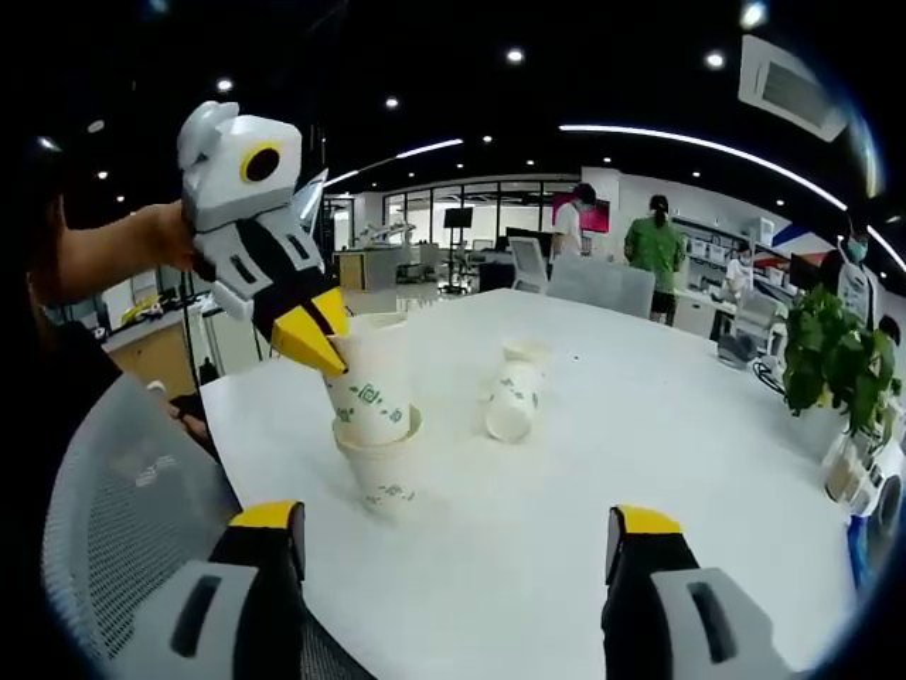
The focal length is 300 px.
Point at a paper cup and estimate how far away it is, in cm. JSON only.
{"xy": [373, 395], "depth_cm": 18.4}
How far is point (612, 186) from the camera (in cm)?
395.0
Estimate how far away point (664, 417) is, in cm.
38.8
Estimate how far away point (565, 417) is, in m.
0.398
